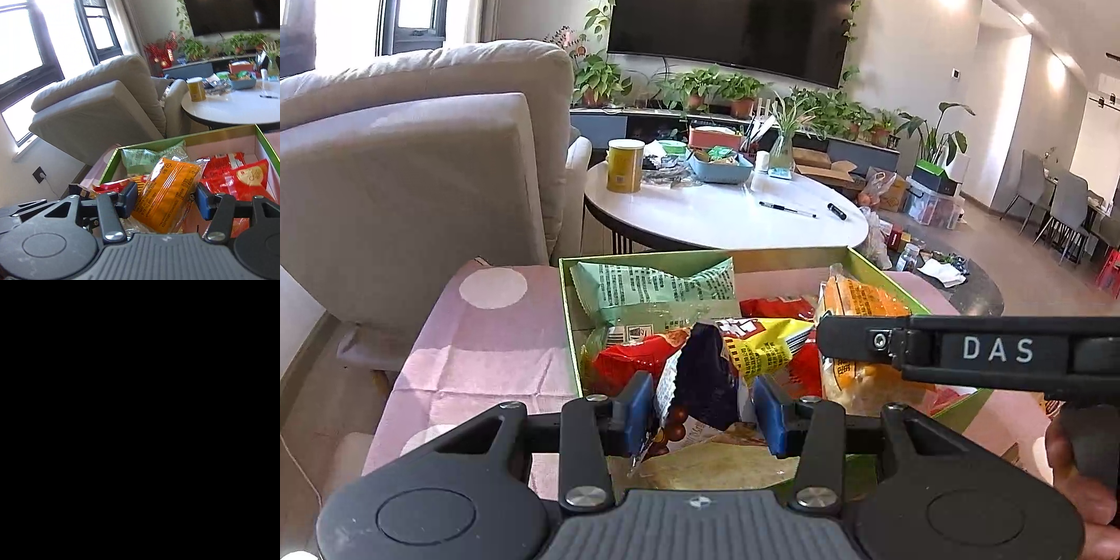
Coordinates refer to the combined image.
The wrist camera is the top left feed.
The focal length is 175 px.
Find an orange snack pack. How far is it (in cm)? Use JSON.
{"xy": [168, 192], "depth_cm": 12.4}
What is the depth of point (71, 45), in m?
1.34
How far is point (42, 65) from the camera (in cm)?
100.5
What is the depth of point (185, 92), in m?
1.04
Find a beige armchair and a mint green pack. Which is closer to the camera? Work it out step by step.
Beige armchair: pixel (98, 108), depth ~ 48.9 cm
Mint green pack: pixel (140, 158), depth ~ 30.6 cm
Depths: 30.6 < 48.9
Answer: mint green pack
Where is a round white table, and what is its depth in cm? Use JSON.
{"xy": [245, 108], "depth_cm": 69.8}
